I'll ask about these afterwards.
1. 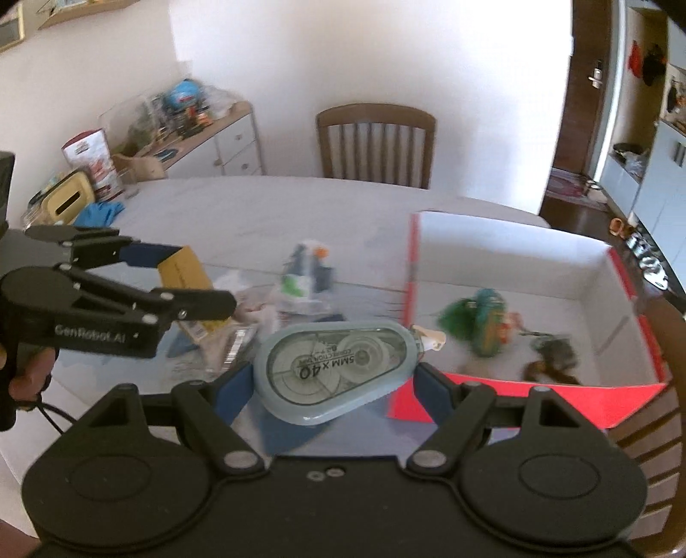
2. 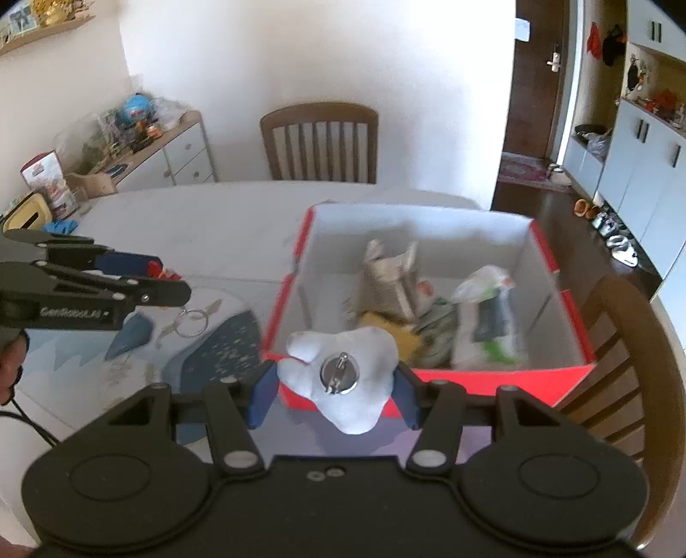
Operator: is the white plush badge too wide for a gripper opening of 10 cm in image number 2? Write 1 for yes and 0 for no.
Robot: 0
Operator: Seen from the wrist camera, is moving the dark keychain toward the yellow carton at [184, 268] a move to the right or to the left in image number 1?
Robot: left
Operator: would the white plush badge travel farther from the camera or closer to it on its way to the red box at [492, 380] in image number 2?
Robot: farther
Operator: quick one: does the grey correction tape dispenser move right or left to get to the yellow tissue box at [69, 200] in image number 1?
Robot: left
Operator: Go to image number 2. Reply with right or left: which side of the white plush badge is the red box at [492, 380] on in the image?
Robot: right
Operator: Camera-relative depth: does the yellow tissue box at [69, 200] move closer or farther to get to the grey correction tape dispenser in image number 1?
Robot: closer
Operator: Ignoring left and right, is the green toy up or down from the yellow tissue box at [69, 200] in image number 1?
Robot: down
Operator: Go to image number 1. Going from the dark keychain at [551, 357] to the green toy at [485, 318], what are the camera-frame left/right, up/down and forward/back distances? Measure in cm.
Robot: left 8.5 cm, up 4.7 cm, forward 2.4 cm
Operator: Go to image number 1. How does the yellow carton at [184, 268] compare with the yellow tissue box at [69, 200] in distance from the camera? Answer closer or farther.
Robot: closer
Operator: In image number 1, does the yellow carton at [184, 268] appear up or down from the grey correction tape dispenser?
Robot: up
